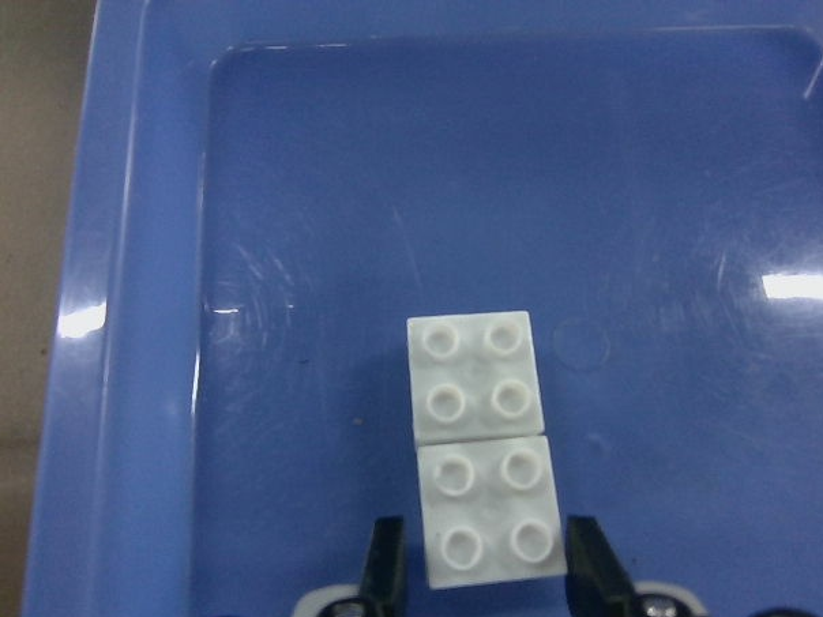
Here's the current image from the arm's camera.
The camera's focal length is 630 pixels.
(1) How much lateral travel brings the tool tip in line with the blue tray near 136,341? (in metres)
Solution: left by 0.088 metres
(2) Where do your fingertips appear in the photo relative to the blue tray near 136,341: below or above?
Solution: below
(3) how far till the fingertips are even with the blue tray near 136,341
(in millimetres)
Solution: roughly 6 millimetres
